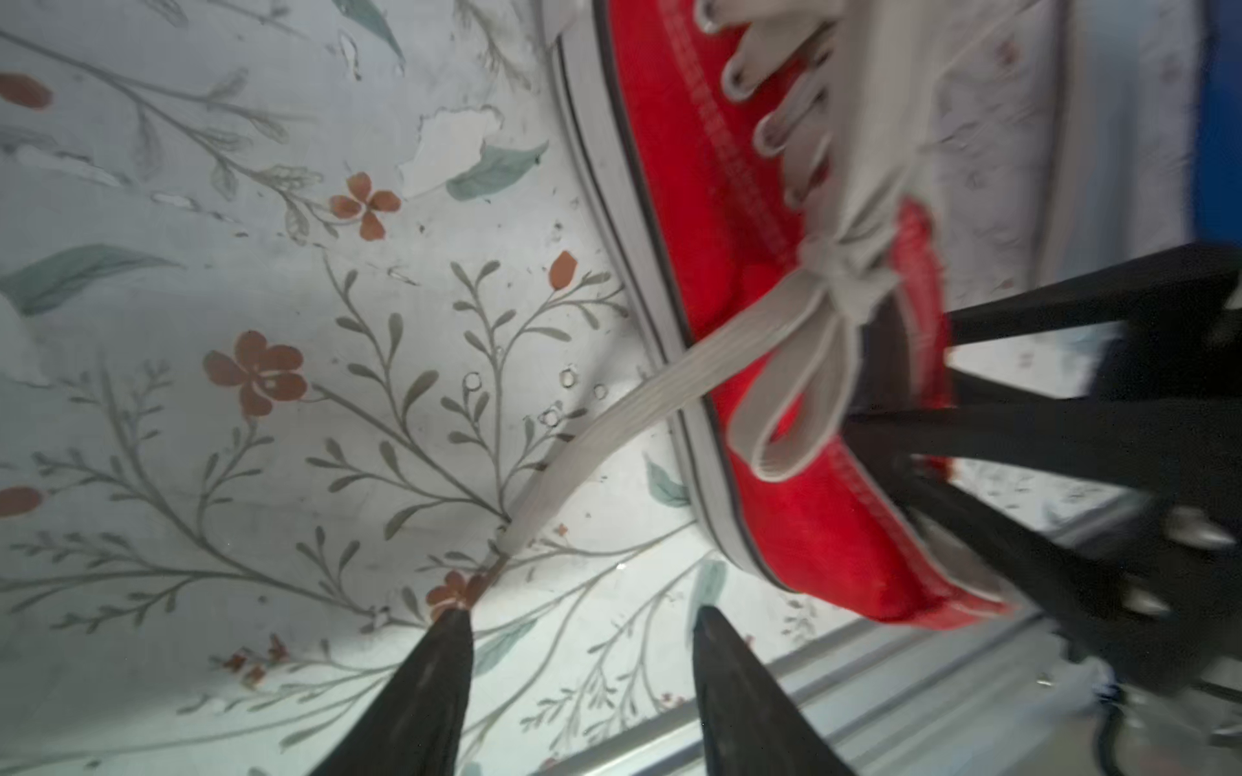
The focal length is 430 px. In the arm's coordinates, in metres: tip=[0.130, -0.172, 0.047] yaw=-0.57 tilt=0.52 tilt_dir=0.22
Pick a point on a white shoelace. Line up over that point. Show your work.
White shoelace: pixel (847, 122)
Spot straight below the gripper: (544, 550)
Offset right in the picture ≈ 0.040 m
Offset up in the picture ≈ 0.096 m
Picture right, in the arm's axes = (cos(yaw), sin(yaw)) = (cos(-0.57), sin(-0.57)) = (0.842, -0.540)
Picture up, in the arm's axes = (-sin(yaw), cos(yaw)) = (0.540, 0.842)
Move = offset right × picture right + offset up × picture up = 0.040 × (0.842, -0.540) + 0.096 × (0.540, 0.842) = (0.086, 0.059) m
Target = tip + move = (0.130, -0.172) + (0.086, 0.059) = (0.216, -0.113) m
Distance to move = √(0.086² + 0.059²) = 0.104 m
Lined up to begin with (within 0.02 m)? 0.104 ≥ 0.02, so no
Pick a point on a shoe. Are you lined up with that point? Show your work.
Shoe: pixel (752, 138)
Spot straight below the gripper: (544, 550)
Offset right in the picture ≈ 0.048 m
Offset up in the picture ≈ 0.107 m
Picture right, in the arm's axes = (cos(yaw), sin(yaw)) = (cos(-0.57), sin(-0.57)) = (0.842, -0.540)
Picture up, in the arm's axes = (-sin(yaw), cos(yaw)) = (0.540, 0.842)
Move = offset right × picture right + offset up × picture up = 0.048 × (0.842, -0.540) + 0.107 × (0.540, 0.842) = (0.098, 0.064) m
Target = tip + move = (0.130, -0.172) + (0.098, 0.064) = (0.228, -0.108) m
Distance to move = √(0.098² + 0.064²) = 0.117 m
Lined up (within 0.02 m)? 0.117 ≥ 0.02, so no
